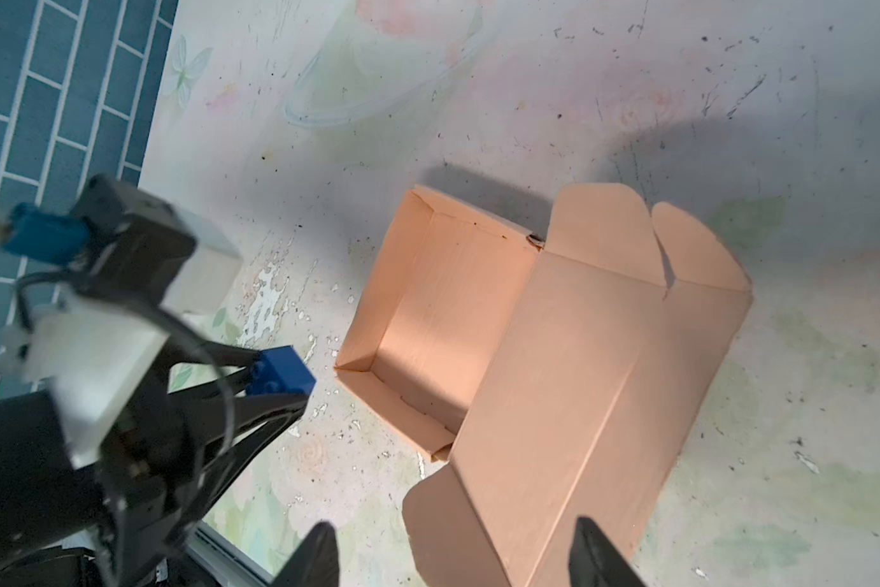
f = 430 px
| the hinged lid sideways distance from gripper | 64 millimeters to the right |
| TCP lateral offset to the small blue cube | 93 millimeters to the left |
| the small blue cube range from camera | 249 millimeters |
